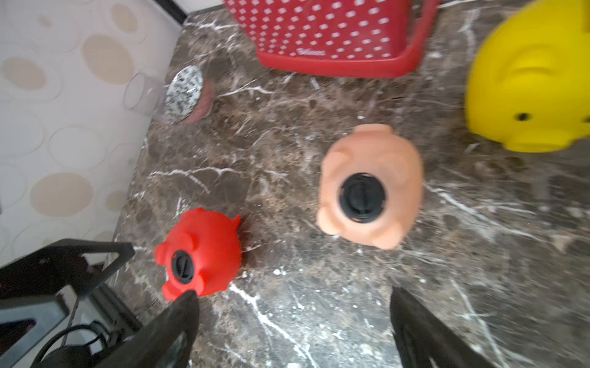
> If I'm looking through this camera, how far away is the peach-pink piggy bank at (370, 188) (mm)?
190 millimeters
> How long is a straight line from the fingertips to the yellow piggy bank at (527, 89) (mm)?
221 millimeters
> Tell me the sideways distance I'd have to cover to line up with the peach-pink piggy bank at (370, 188). [mm]
right by 69 millimeters
